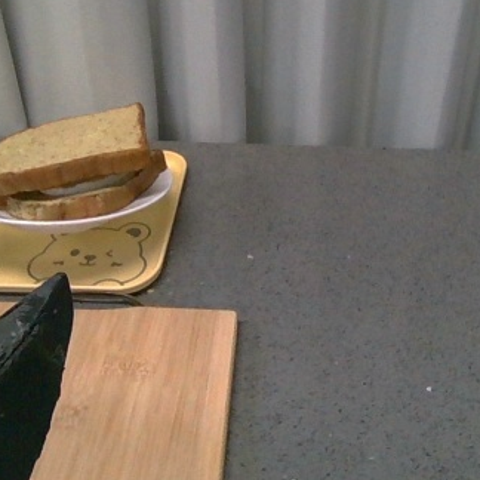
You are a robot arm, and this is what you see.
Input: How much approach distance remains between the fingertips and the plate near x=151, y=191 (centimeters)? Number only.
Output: 36.6
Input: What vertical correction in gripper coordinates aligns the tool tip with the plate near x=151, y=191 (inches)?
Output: down by 8.7
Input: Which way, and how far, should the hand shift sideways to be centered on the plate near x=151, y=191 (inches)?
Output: left by 4.0
